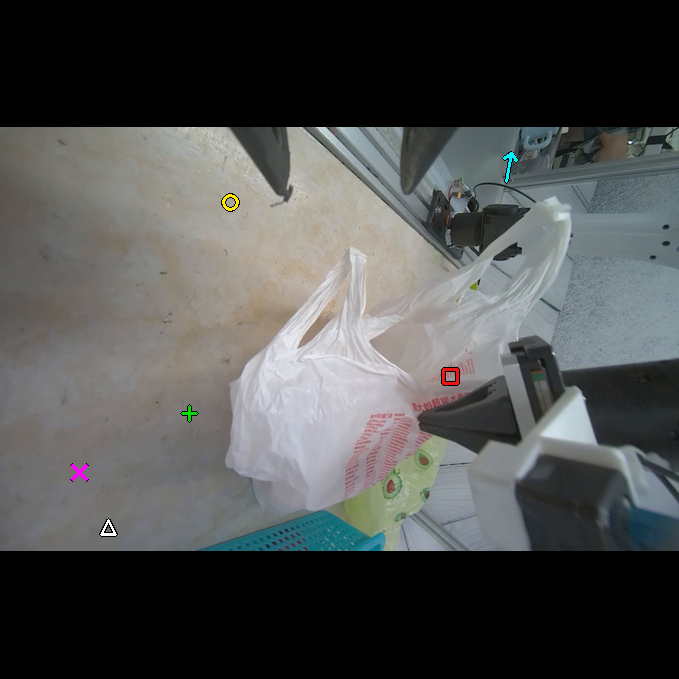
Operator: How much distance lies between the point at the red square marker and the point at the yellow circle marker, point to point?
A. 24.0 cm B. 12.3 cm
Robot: A. 24.0 cm
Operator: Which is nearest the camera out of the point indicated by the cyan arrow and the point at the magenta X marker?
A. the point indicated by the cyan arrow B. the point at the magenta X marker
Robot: B. the point at the magenta X marker
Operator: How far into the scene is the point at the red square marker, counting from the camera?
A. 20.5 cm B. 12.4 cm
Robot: A. 20.5 cm
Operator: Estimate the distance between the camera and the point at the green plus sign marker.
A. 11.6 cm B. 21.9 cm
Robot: B. 21.9 cm
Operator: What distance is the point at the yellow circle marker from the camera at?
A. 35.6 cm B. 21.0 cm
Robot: B. 21.0 cm
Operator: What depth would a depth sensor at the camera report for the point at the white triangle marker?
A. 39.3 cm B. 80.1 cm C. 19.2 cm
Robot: C. 19.2 cm
